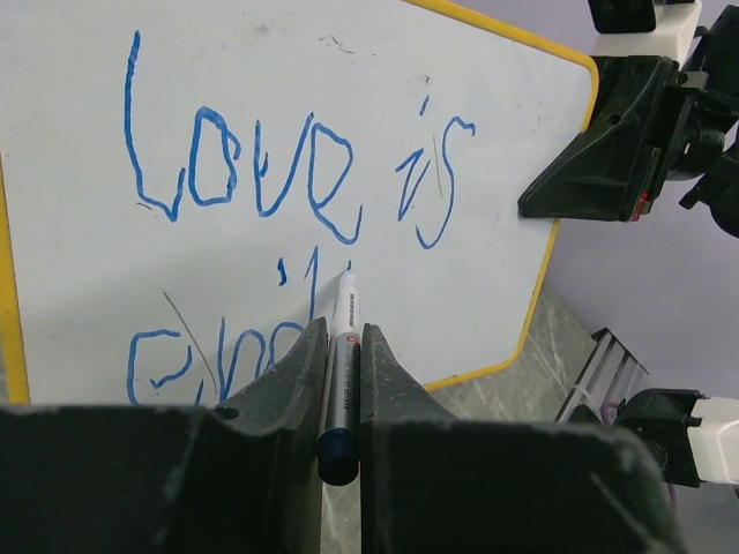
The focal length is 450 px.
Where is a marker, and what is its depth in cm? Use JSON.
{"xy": [337, 444], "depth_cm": 9.2}
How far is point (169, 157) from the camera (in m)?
0.160
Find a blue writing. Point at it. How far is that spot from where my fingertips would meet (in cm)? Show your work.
Where the fingertips would meet: pixel (349, 333), depth ~ 14.9 cm
Blue writing: pixel (206, 114), depth ~ 16.2 cm
Forward = object depth - fingertip depth = 16.2 - 14.9 = 1.3 cm
Right of the fingertips ~ -5.2 cm
Down from the fingertips ~ -7.7 cm
Total distance = sqrt(forward**2 + right**2 + down**2) = sqrt(1.3**2 + (-5.2)**2 + (-7.7)**2) = 9.4 cm
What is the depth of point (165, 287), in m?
0.176
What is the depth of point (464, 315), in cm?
28.7
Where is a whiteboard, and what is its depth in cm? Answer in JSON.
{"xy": [209, 155], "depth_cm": 16.8}
